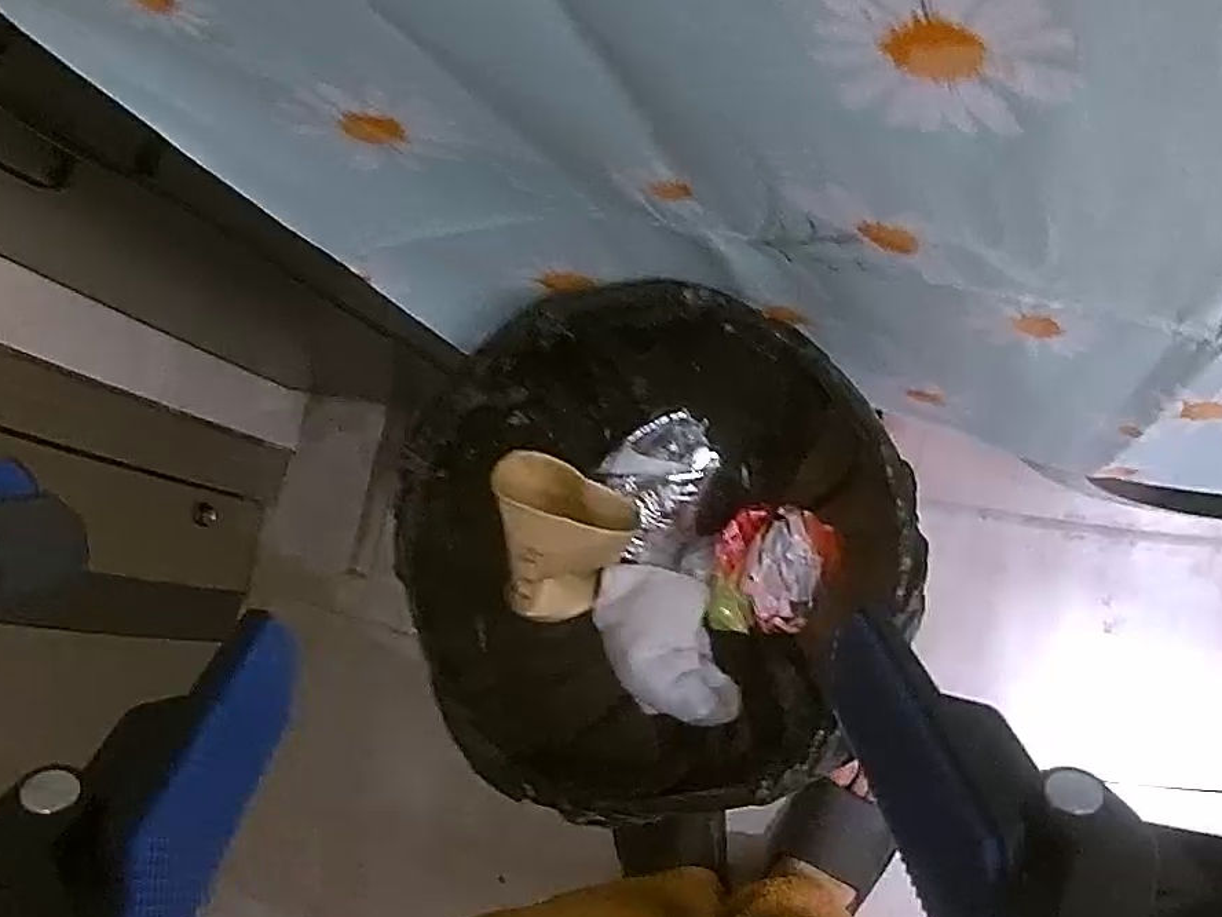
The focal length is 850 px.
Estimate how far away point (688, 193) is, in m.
0.273
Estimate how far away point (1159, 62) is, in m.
0.129
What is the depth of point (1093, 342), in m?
0.264
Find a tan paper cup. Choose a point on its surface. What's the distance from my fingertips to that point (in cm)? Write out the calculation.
Where the fingertips would meet: pixel (562, 640), depth ~ 12.9 cm
Tan paper cup: pixel (569, 528), depth ~ 41.3 cm
Ahead = object depth - fingertip depth = 41.3 - 12.9 = 28.4 cm
Right of the fingertips ~ 0.6 cm
Down from the fingertips ~ 2.3 cm
Distance = sqrt(ahead**2 + right**2 + down**2) = sqrt(28.4**2 + 0.6**2 + 2.3**2) = 28.5 cm
